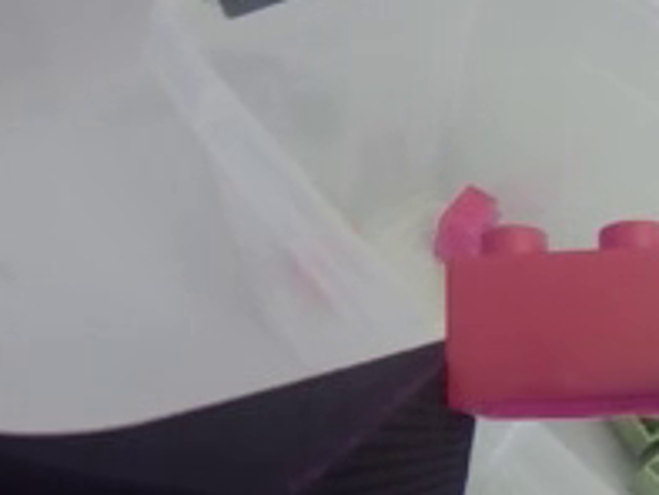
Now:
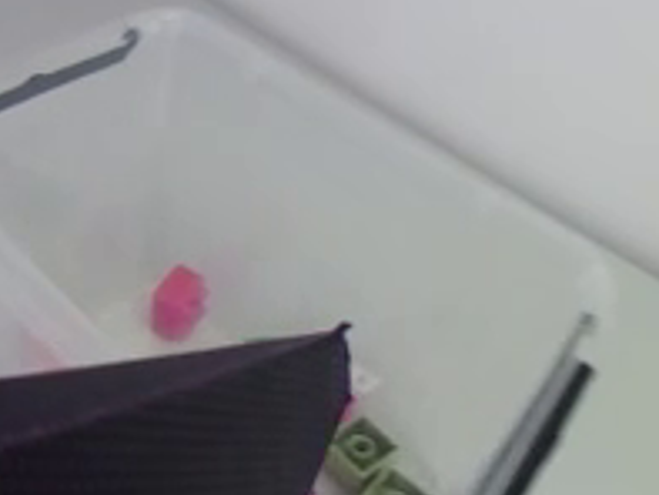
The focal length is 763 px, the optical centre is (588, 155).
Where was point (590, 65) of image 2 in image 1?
out of view
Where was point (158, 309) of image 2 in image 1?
[445, 233]
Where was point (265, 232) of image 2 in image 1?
[578, 155]
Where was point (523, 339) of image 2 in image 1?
out of view
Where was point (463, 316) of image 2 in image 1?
out of view
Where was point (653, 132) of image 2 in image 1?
out of view
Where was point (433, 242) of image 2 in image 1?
out of view
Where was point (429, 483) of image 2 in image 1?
out of view
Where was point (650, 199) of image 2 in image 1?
out of view
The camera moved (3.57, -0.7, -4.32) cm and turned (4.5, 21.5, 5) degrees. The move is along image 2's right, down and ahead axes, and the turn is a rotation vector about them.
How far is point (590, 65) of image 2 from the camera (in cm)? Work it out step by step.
Match in image 1: out of view, so can't triangulate
Depth by eye ≈ 61.9 cm
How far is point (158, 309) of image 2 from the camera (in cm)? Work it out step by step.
Match in image 1: (445, 233)
Lens distortion: too large to triangulate
Depth by eye ≈ 38.5 cm
